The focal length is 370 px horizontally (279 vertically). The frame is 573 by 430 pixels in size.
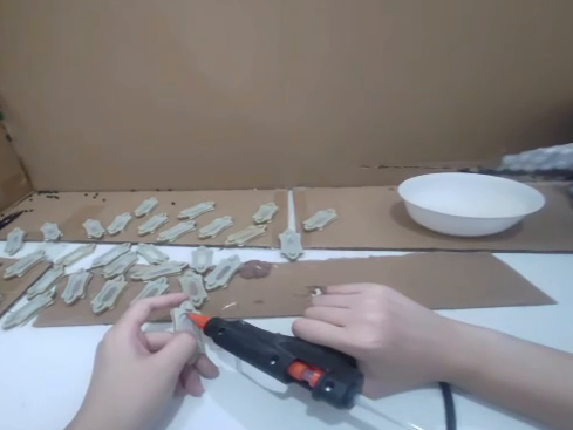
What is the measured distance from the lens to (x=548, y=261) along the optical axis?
1.385 feet

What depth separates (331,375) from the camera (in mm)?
218

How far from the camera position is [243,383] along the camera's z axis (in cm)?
26.8

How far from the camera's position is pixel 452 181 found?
0.460 m

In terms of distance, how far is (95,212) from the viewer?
488mm

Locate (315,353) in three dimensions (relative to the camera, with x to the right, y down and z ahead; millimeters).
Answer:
(14, 110, 237)

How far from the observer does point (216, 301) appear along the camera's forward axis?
0.336 m

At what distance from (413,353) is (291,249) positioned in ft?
0.635

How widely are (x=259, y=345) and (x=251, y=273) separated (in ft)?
0.482

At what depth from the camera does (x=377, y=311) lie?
0.248 metres

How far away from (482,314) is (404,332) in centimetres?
12.4

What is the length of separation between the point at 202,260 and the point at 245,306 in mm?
91

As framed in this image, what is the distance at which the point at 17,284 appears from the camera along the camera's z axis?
339mm

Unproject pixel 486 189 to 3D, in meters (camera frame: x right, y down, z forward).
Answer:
(0.189, -0.035, 0.446)

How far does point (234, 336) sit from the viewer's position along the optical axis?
0.803 feet

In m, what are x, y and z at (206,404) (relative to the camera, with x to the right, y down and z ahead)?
(-0.054, 0.171, 0.248)

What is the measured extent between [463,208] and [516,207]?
4.4 cm
